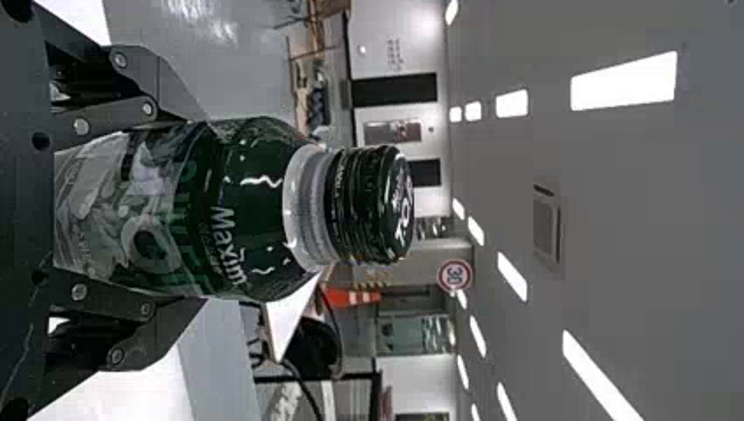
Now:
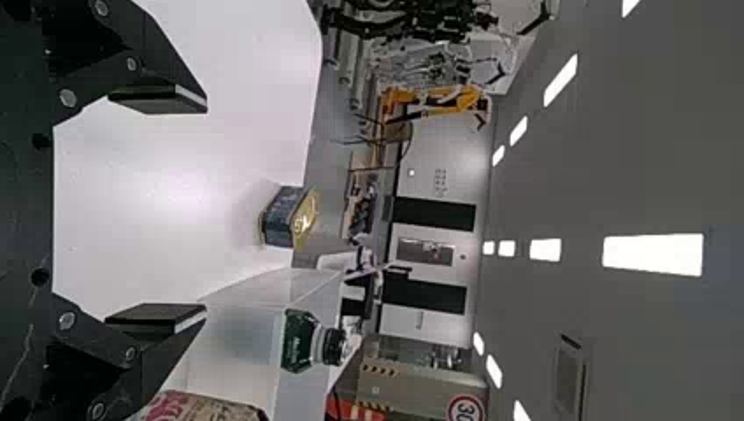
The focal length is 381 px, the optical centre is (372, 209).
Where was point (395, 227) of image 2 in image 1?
[358, 112]
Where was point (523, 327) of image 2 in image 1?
[499, 185]
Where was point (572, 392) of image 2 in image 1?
[550, 236]
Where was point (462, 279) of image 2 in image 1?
[434, 152]
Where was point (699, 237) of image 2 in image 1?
[672, 56]
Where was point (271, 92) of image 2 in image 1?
out of view
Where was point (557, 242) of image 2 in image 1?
[523, 94]
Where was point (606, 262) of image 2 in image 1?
[575, 104]
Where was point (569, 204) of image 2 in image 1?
[532, 49]
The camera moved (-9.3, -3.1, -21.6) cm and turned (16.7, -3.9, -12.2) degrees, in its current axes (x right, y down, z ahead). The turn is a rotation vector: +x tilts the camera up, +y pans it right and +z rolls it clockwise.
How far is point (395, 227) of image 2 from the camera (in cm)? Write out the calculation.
Same point in image 1: (358, 112)
Lens distortion: small
Corrected for the turn = (358, 112) rotated by (-16.7, 3.9, 12.2) degrees = (393, 226)
Shift in x = 393 − 395 = -2 px, too small to triangulate
Estimated depth ≈ 931.5 cm
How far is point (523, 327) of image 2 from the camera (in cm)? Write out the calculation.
Same point in image 1: (499, 185)
Lens distortion: small
Corrected for the turn = (499, 185) rotated by (-16.7, 3.9, 12.2) degrees = (524, 330)
Shift in y = 330 − 327 = 3 px, too small to triangulate
Estimated depth ≈ 590.7 cm
